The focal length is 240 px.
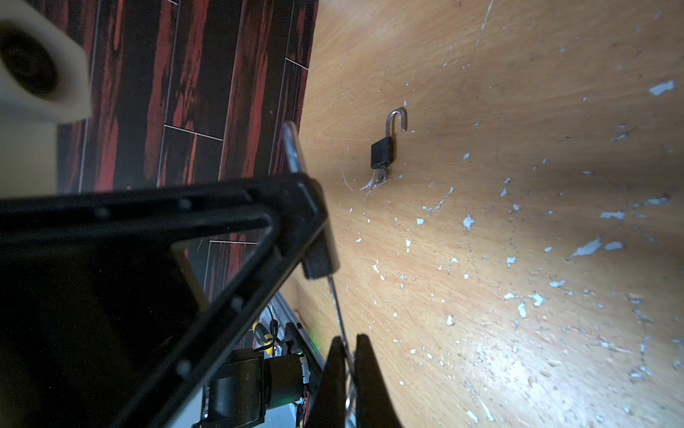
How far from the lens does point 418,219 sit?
24.1 cm

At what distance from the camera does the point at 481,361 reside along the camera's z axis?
177 millimetres

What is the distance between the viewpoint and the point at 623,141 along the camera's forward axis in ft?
0.423

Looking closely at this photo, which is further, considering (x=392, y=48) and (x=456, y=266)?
(x=392, y=48)

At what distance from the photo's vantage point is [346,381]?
7.1 cm

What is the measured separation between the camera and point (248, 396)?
31.5cm

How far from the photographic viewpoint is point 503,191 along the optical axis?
0.178 meters

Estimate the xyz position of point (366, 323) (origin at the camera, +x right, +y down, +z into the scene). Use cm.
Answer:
(2.0, 12.8, 29.1)

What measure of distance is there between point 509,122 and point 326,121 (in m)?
0.335

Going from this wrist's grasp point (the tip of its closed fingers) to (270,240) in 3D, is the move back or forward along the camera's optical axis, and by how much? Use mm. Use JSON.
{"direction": "back", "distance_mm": 32}

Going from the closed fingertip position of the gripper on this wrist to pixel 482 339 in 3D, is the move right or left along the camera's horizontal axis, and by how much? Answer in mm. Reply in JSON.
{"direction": "right", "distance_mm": 100}

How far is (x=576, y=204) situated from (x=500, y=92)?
0.317ft

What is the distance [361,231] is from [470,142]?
0.545ft

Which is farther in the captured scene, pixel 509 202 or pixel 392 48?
pixel 392 48

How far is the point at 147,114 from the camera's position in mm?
487

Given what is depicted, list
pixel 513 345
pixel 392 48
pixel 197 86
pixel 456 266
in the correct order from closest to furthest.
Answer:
pixel 513 345, pixel 456 266, pixel 392 48, pixel 197 86

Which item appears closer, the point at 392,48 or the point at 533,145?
the point at 533,145

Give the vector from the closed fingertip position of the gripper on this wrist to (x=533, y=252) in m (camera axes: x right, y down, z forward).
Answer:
(0.122, -0.025, 0.063)

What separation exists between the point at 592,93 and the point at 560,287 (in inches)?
4.33

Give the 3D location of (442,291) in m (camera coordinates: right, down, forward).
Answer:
(0.082, 0.066, 0.210)

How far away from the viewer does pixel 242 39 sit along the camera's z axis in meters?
0.558

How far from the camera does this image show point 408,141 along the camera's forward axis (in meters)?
0.266

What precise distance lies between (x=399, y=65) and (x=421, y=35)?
0.120 feet

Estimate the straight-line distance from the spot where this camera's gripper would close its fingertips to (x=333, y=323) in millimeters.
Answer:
280

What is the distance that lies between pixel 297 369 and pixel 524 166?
1.291 feet

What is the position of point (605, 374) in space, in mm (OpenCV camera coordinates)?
(134, 80, 125)

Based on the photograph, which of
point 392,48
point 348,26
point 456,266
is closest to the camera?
point 456,266
